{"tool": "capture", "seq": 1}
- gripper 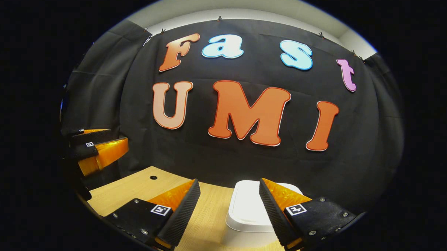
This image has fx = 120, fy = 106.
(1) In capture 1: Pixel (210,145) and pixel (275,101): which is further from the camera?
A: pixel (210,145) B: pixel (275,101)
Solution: A
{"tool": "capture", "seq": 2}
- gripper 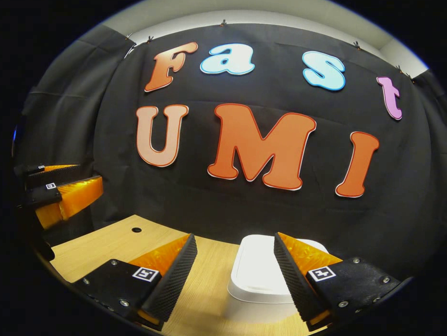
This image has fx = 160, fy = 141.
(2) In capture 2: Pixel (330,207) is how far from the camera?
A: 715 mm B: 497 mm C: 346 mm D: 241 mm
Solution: B
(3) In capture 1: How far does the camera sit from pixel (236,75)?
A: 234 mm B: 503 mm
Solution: B
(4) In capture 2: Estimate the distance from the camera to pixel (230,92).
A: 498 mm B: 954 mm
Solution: A
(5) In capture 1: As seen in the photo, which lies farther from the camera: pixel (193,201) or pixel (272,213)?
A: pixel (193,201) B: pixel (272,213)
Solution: A
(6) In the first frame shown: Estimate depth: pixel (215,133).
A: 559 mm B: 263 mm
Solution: A
